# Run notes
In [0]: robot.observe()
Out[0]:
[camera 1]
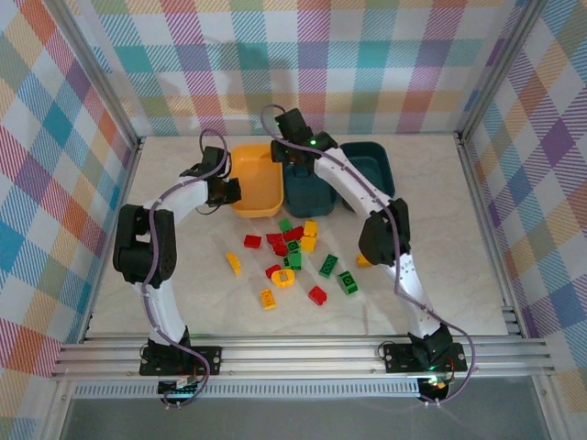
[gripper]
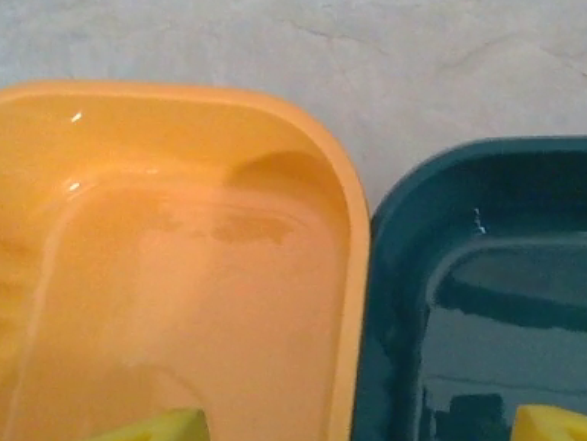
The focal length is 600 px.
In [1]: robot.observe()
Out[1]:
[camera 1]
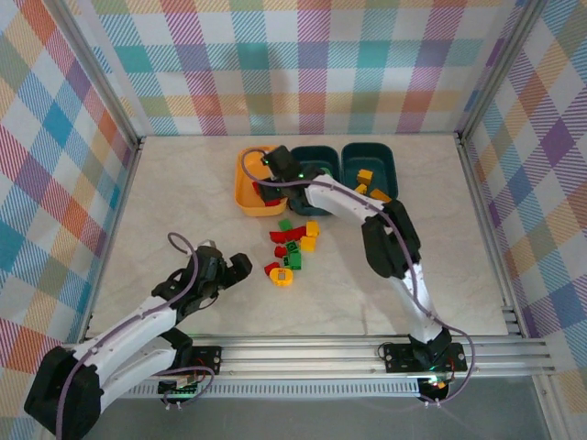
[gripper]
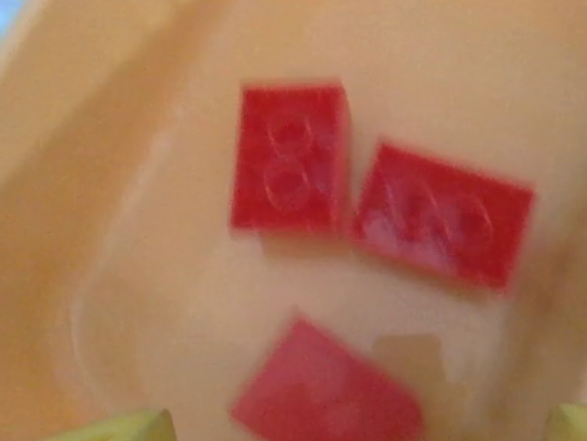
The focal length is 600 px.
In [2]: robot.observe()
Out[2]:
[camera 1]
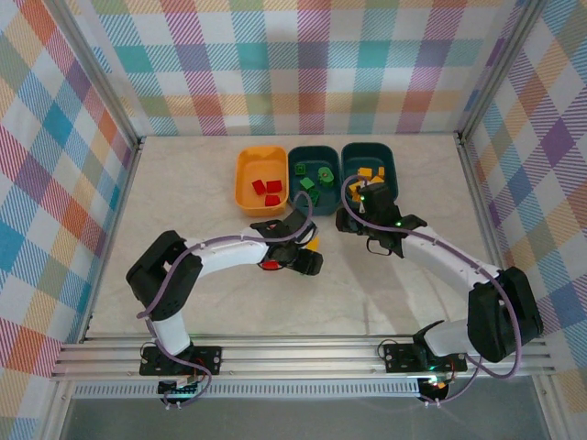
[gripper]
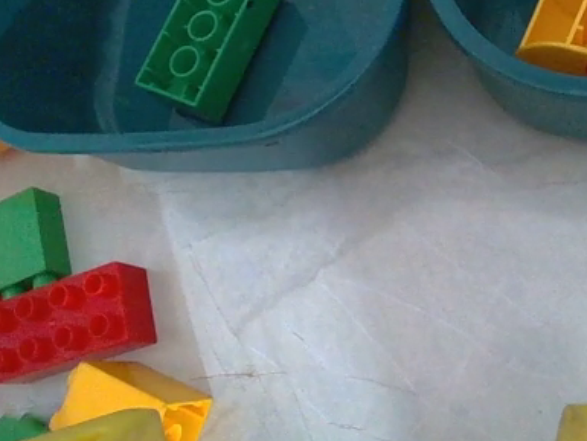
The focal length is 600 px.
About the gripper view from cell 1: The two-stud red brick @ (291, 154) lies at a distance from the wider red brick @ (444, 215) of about 0.047 m.
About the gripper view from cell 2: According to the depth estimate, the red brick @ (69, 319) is 0.237 m from the camera.
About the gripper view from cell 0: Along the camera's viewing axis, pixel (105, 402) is 0.273 m out.
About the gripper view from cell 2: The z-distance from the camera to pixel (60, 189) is 0.278 m.
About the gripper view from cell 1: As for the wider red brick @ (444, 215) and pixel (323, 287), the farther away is pixel (323, 287).
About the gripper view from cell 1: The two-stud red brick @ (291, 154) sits 0.176 m from the camera.
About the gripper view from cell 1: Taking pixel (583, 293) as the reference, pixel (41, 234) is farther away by 0.049 m.
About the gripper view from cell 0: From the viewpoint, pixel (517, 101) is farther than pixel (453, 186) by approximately 0.050 m.
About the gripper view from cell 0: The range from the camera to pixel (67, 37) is 0.355 m.
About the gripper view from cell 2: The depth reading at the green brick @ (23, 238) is 0.259 m.
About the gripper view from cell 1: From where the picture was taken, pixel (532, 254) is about 0.179 m away.
